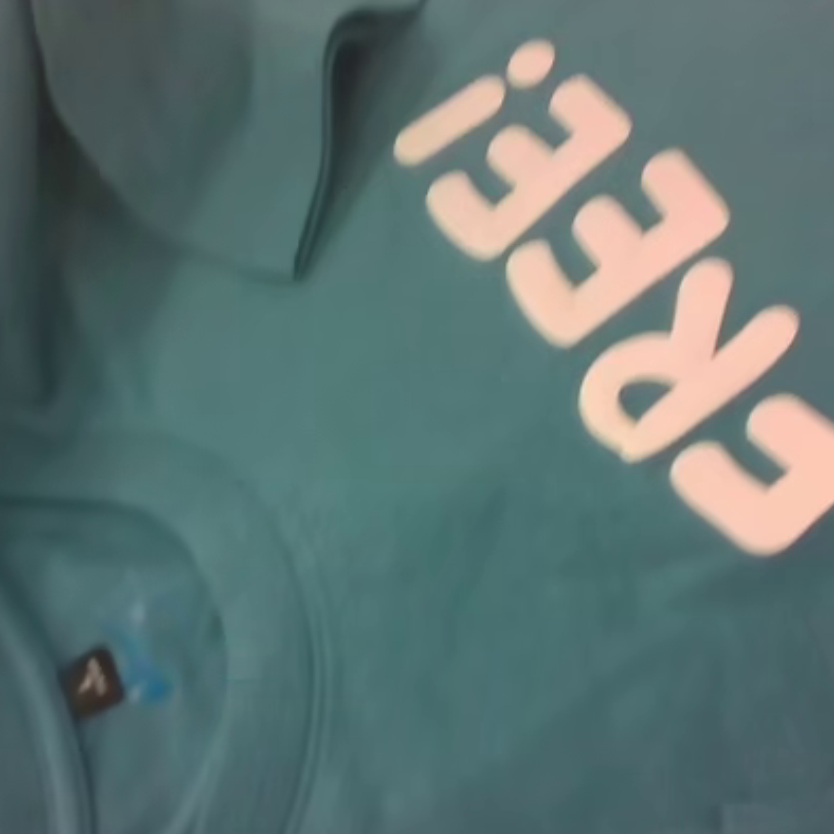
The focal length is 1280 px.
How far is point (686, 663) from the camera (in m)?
0.276
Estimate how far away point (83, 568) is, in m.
0.355
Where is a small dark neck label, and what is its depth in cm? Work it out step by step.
Position in the image: (89, 680)
Endpoints: (81, 656), (102, 709)
Apparent span = √((102 − 81)² + (709 − 656)²) = 57 px
Physical span ≈ 1.5 cm
Distance = focal length × physical span ÷ apparent span = 1280 × 1.5 ÷ 57 = 33.7 cm
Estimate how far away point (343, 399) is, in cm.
34.8
